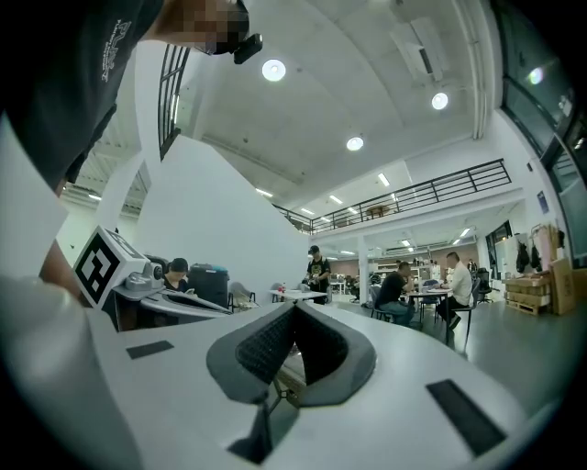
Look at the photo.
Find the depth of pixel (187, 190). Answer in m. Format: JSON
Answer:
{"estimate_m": 2.11}
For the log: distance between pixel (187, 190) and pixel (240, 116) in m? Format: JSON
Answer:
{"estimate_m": 3.70}
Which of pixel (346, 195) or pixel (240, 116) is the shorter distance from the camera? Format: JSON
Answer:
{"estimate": "pixel (240, 116)"}
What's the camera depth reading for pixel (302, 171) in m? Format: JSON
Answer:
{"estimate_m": 6.35}
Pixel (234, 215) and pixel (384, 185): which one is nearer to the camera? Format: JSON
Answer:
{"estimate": "pixel (234, 215)"}
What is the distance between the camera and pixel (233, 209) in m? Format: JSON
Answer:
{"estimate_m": 2.70}
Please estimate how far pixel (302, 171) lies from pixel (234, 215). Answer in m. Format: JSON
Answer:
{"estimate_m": 4.79}
